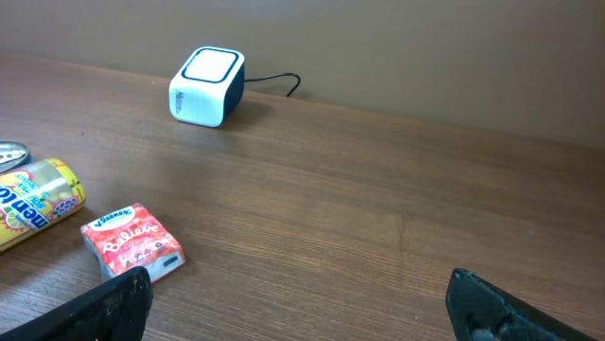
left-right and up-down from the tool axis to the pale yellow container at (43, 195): left by 22.5 cm and down by 5.9 cm
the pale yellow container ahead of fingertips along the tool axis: 15.8 cm
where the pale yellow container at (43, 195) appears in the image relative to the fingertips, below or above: above
